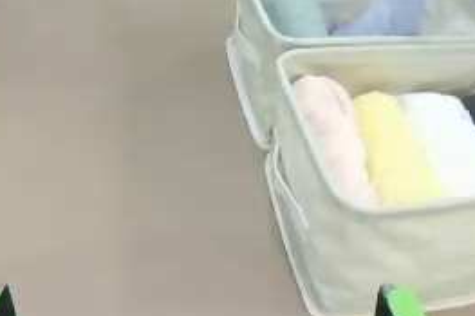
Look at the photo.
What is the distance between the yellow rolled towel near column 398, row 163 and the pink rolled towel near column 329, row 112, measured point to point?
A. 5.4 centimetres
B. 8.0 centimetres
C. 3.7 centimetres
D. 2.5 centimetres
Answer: B.
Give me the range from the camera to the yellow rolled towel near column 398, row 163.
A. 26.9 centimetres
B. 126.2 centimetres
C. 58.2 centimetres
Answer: C.
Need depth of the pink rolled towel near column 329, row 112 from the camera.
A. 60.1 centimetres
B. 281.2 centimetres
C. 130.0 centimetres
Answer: A.
